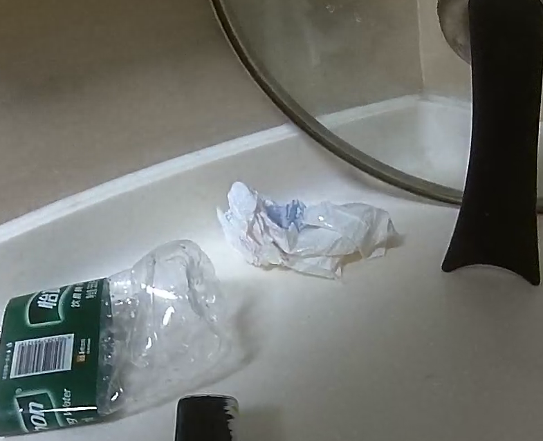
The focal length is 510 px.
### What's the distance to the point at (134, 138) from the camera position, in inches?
12.6 in

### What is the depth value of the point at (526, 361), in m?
0.220 m

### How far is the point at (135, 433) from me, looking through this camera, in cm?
20.2 cm

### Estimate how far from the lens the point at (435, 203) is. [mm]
373 mm

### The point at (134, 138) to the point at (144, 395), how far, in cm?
17.1 cm

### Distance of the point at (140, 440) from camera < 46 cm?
yes

